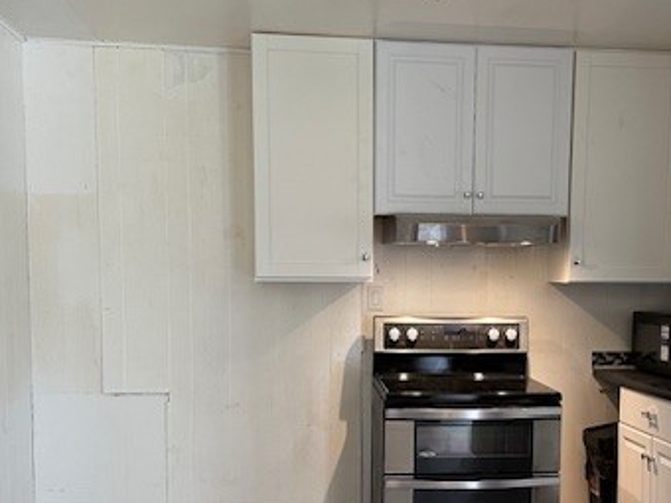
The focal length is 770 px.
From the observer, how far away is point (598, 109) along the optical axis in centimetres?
344

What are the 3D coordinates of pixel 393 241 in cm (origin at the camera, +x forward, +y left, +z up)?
(343, -26, 4)

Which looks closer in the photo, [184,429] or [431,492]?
[431,492]

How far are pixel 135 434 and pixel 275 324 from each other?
0.82 m

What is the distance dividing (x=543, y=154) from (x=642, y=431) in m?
1.28

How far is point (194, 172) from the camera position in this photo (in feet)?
12.0

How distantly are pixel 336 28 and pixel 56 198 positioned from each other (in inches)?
57.3

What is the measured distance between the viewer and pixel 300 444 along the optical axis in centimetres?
365

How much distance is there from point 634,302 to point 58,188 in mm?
2777

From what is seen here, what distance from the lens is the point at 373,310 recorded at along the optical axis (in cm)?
370

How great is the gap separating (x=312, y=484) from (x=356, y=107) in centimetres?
176

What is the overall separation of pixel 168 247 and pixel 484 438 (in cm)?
167

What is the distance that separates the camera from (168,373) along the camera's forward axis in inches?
143

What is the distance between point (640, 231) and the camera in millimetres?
3416

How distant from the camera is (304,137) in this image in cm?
339

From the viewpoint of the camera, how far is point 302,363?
3665 mm

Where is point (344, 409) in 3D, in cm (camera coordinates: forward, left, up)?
(368, -5, -76)

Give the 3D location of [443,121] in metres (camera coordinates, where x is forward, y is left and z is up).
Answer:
(3.40, -0.47, 0.56)

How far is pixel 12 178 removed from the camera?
3.43 meters

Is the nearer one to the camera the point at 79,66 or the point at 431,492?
the point at 431,492
